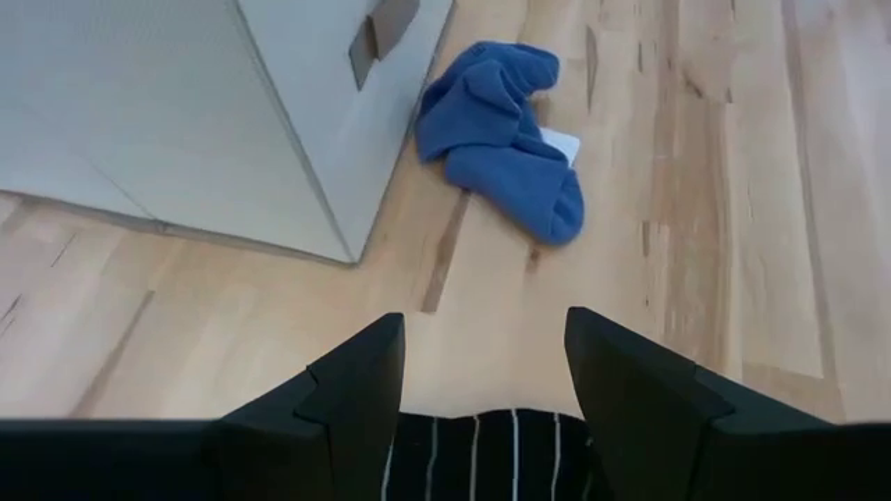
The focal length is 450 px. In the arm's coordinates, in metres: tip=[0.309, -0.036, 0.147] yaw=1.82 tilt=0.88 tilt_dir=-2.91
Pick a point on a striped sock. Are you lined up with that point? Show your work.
Striped sock: pixel (486, 446)
Going straight down, the gripper lands at: (464, 434)
Offset right in the image ≈ 0.011 m
Offset up in the image ≈ -0.006 m
Image right, in the arm's axes = (cos(yaw), sin(yaw)) = (cos(1.82), sin(1.82)) = (-0.247, 0.969)
Image up, in the arm's axes = (-sin(yaw), cos(yaw)) = (-0.969, -0.247)
Move = offset right × image right + offset up × image up = 0.011 × (-0.247, 0.969) + (-0.006) × (-0.969, -0.247) = (0.003, 0.012) m
New position = tip + move = (0.309, -0.036) + (0.003, 0.012) = (0.312, -0.024) m
Distance to move = √(0.003² + 0.012²) = 0.012 m
Lined up (within 0.02 m)? 0.012 < 0.02, so yes
